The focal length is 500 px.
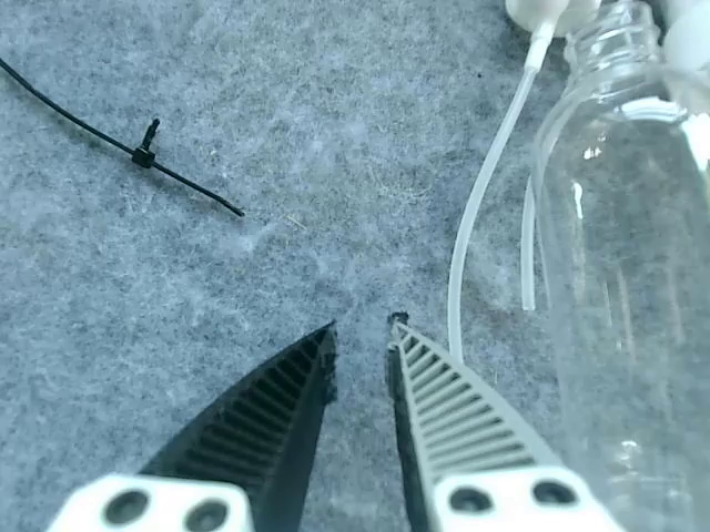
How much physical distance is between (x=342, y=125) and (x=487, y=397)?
8.4cm

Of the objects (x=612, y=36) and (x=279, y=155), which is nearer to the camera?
(x=612, y=36)

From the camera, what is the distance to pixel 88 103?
15.2cm

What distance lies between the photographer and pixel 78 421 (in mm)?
142

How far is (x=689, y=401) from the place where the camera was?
4.81 inches

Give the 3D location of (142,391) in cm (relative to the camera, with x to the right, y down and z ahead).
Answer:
(-5.9, 3.6, 14.1)

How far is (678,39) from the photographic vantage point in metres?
0.118

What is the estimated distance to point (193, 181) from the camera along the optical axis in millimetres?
145

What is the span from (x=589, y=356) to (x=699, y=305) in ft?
0.094

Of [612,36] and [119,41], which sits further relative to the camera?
[119,41]

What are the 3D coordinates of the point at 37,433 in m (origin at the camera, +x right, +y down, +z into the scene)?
(-0.091, 0.048, 0.143)

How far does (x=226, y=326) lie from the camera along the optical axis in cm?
14.0

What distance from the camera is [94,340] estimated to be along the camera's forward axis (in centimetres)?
14.4

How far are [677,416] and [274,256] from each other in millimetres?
110

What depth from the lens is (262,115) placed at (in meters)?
0.145

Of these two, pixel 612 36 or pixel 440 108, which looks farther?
pixel 440 108

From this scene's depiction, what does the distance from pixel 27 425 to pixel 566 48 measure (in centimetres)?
18.2
